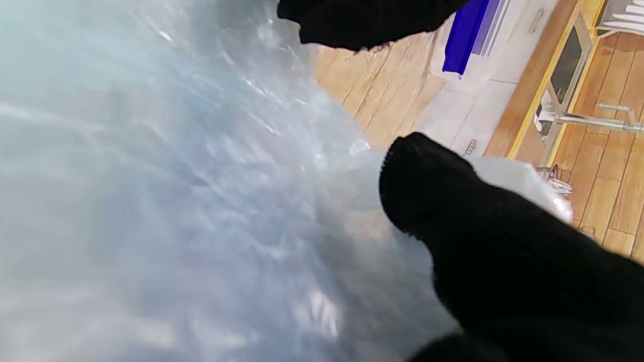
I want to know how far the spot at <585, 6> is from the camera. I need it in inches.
It's about 27.3 in away.
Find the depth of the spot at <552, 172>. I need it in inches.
Somewhere near 19.9 in.
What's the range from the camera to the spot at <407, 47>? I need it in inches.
Roughly 15.0 in.
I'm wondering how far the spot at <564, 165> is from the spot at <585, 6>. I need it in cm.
Somewhere around 39.6 cm.
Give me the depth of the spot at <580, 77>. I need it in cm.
Around 59.3 cm.
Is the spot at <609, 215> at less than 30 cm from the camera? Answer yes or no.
no
